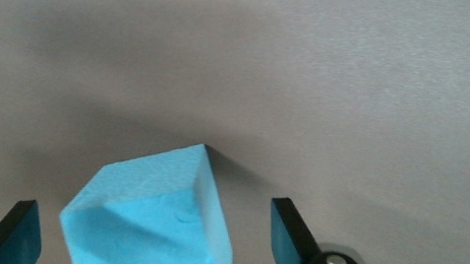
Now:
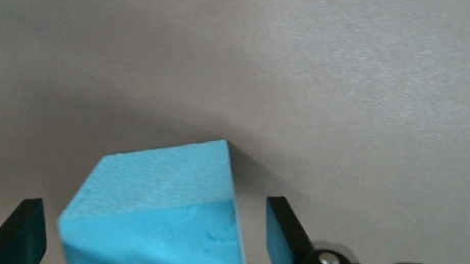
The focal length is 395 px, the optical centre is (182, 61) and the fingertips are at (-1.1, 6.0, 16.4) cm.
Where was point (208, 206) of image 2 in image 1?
[173, 194]
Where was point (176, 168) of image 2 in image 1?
[158, 168]
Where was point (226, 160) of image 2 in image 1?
[199, 160]
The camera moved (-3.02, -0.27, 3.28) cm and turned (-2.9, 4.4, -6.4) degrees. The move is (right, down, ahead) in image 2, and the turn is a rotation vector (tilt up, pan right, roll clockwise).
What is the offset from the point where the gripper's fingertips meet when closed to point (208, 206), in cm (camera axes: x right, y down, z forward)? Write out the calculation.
Same point in image 1: (173, 194)
Lens distortion: small
With the camera's turn undone = (173, 194) rotated by (2.9, -4.4, 6.4) degrees = (129, 169)
Disparity in x = 129 - 208 = -79 px
Pixels from centre = 129 - 182 = -53 px
Depth = (focal length * move right - pixels from centre * move ahead) / disparity = (395 * (-3.02) - (-53) * 3.28) / (-79) = (-1192.9 - (-173.84)) / (-79) = -1019.06 / (-79) = 12.9 cm
Right of the camera = (x - centre x) * depth / focal length = (208 - 182) * 12.9 / 395 = 0.8 cm
Down from the camera = (y - centre y) * depth / focal length = (206 - 61) * 12.9 / 395 = 4.7 cm
Offset = (right, down, depth) - fingertips = (0.8, 4.7, 12.9) - (-1.1, 6.0, 16.4) = (1.9, -1.3, -3.5) cm
Between the fingers? maybe
